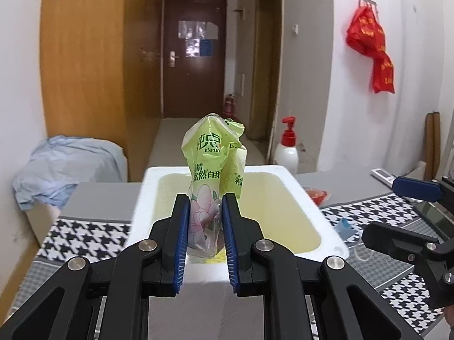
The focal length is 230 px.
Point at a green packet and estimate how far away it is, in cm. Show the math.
Position in the image: (206, 143)
Opposite edges: (192, 254), (216, 114)
Size in pixels = √((216 − 192)² + (254 − 114)²) = 142 px
Actual size ≈ 7.7 cm
Depth = focal length × actual size ÷ size in pixels = 230 × 7.7 ÷ 142 = 12.5 cm
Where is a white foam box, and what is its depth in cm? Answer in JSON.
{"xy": [206, 317], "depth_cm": 15.2}
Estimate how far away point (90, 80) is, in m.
1.27
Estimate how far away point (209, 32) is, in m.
3.59
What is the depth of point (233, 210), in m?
0.10
